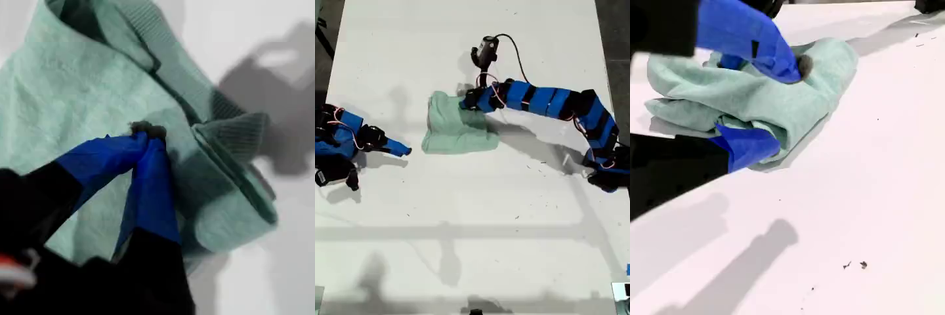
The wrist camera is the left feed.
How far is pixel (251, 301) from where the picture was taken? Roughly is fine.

About 17 centimeters

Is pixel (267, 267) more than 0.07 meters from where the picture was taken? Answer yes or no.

Yes

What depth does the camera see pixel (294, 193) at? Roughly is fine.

About 17 centimeters

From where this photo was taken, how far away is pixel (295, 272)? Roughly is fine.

About 17 centimeters

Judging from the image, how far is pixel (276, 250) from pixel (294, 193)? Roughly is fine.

About 3 centimeters

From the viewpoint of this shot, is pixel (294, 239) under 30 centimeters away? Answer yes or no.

Yes

